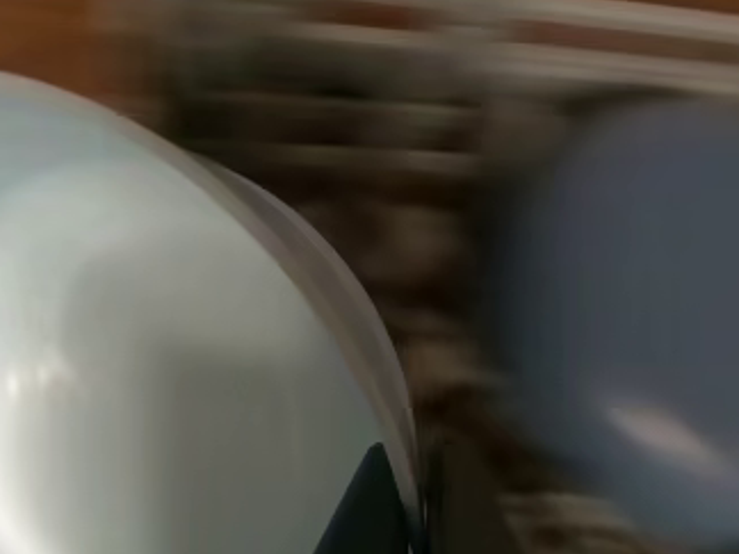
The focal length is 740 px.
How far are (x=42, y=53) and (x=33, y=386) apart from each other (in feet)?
0.923

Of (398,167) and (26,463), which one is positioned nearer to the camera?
(26,463)

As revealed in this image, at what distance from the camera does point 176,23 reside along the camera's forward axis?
1.235 ft

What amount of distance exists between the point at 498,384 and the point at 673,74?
18.7 centimetres

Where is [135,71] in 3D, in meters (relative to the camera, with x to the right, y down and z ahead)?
(-0.119, -0.105, 0.376)

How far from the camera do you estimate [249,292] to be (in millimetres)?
135

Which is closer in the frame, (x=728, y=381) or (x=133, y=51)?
(x=728, y=381)

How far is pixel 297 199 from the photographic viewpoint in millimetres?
358

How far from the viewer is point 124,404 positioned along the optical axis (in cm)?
14.3

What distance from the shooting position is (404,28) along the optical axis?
34.6 cm

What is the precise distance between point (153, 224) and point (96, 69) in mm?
277

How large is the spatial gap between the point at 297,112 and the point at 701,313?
21.0 centimetres

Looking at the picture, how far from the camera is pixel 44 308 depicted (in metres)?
0.140

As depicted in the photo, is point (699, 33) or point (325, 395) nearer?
point (325, 395)

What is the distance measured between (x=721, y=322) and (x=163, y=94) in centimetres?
27.3

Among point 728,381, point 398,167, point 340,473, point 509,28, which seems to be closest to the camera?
point 340,473

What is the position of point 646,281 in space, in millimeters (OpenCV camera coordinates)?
(104, 2, 273)

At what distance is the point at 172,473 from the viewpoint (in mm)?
142

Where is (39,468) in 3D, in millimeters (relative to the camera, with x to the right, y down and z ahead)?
(-62, 36, 145)

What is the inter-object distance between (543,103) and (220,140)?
16.2 centimetres

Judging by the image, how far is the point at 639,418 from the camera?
0.266 metres

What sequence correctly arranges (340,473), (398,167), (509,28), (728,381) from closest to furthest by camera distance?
(340,473)
(728,381)
(509,28)
(398,167)

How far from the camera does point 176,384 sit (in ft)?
0.461
